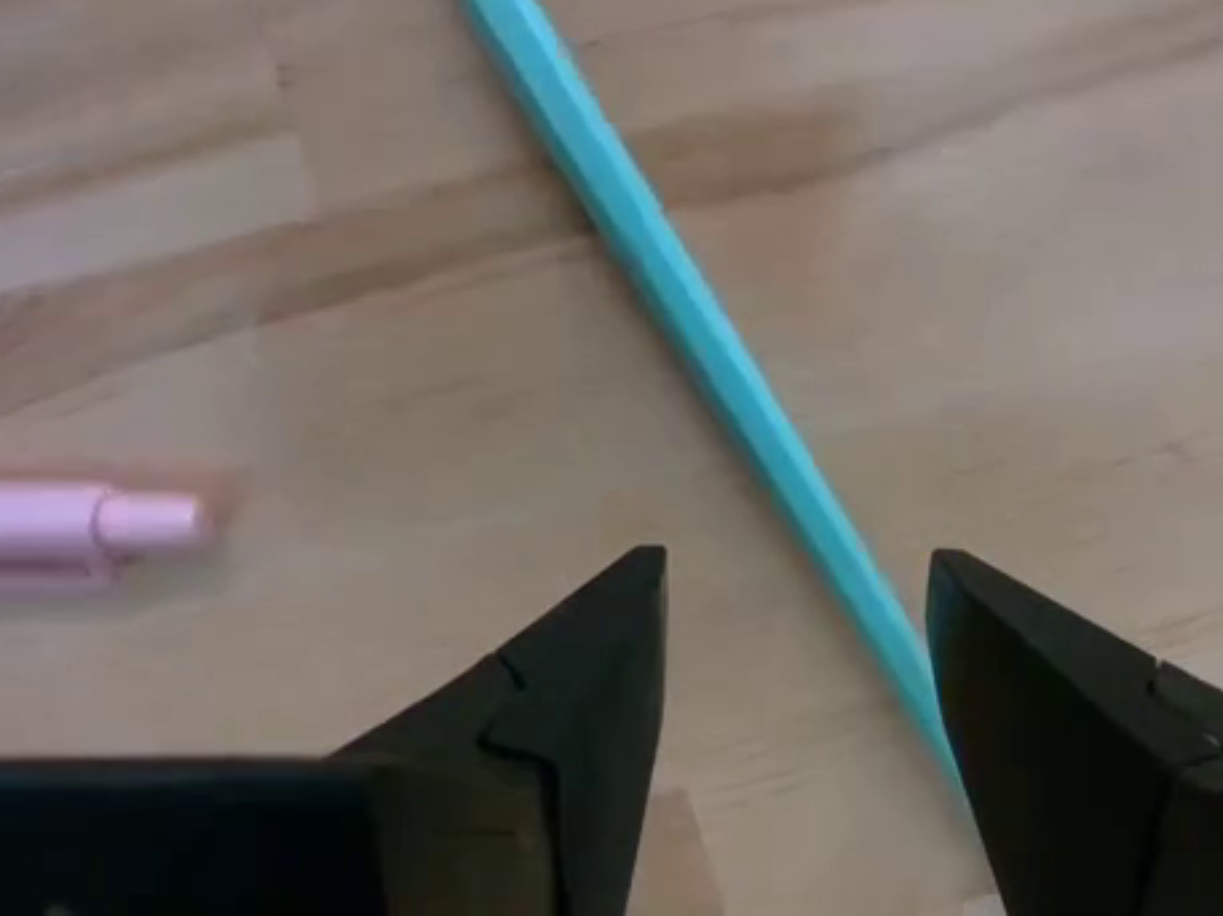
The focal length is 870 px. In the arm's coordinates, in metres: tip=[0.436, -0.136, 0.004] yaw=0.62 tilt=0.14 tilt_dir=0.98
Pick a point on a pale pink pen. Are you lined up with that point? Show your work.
Pale pink pen: at (6, 520)
Going straight down, the gripper lands at: (796, 554)
Gap right in the image ≈ -0.097 m
Gap up in the image ≈ 0.012 m
Image right, in the arm's axes = (cos(yaw), sin(yaw)) = (cos(0.62), sin(0.62)) = (0.814, 0.581)
Image up, in the arm's axes = (-sin(yaw), cos(yaw)) = (-0.581, 0.814)
Move = gap right * image right + gap up * image up = -0.097 * (0.814, 0.581) + 0.012 * (-0.581, 0.814) = (-0.086, -0.047) m
Goal = tip + move = (0.436, -0.136) + (-0.086, -0.047) = (0.350, -0.183) m
Distance to move = sqrt((-0.086)^2 + (-0.047)^2) = 0.098 m
Lined up (within 0.02 m)? 0.098 >= 0.02, so no
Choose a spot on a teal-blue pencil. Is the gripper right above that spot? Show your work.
Teal-blue pencil: at (673, 271)
Going straight down, the gripper lands at: (796, 554)
Gap right in the image ≈ -0.017 m
Gap up in the image ≈ 0.039 m
Image right, in the arm's axes = (cos(yaw), sin(yaw)) = (cos(0.62), sin(0.62)) = (0.814, 0.581)
Image up, in the arm's axes = (-sin(yaw), cos(yaw)) = (-0.581, 0.814)
Move = gap right * image right + gap up * image up = -0.017 * (0.814, 0.581) + 0.039 * (-0.581, 0.814) = (-0.036, 0.022) m
Goal = tip + move = (0.436, -0.136) + (-0.036, 0.022) = (0.400, -0.114) m
Distance to move = sqrt((-0.036)^2 + 0.022^2) = 0.042 m
Lined up (within 0.02 m)? 0.042 >= 0.02, so no
